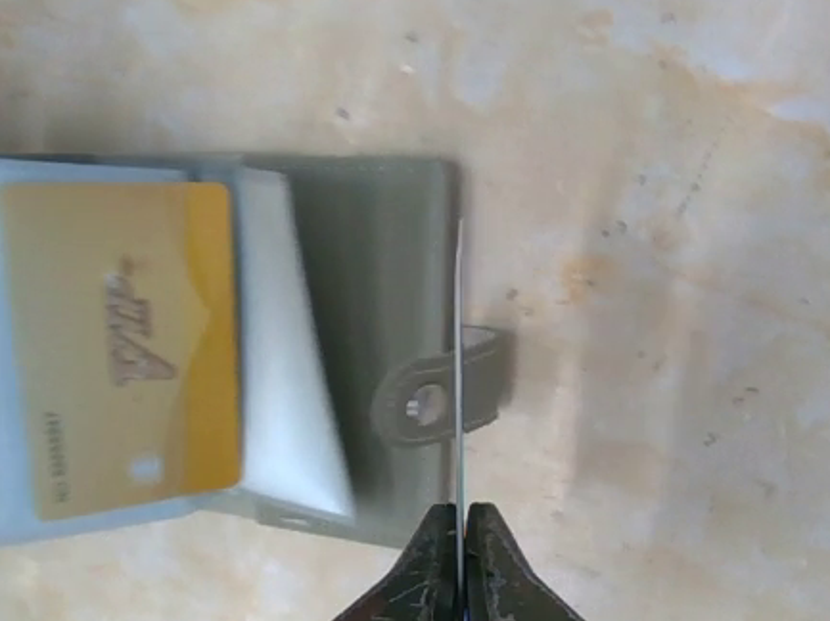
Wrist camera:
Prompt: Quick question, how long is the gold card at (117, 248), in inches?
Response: 3.3 inches.

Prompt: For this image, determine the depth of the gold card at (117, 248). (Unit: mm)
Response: 204 millimetres.

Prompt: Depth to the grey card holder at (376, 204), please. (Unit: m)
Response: 0.215 metres.

